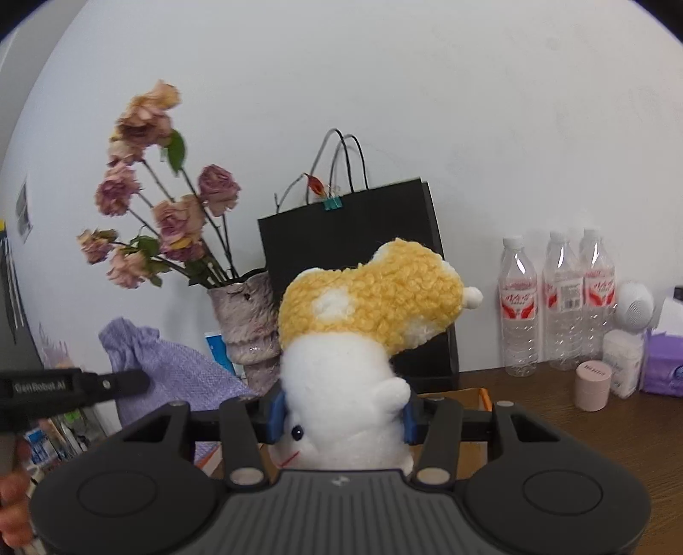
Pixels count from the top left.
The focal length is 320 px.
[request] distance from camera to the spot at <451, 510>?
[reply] 4.5 centimeters
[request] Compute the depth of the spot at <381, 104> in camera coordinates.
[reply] 44.4 centimeters
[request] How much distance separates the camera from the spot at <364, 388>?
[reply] 10.7 centimeters
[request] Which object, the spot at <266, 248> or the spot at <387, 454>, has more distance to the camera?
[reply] the spot at <266, 248>
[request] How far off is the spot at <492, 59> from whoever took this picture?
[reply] 35.0 centimeters
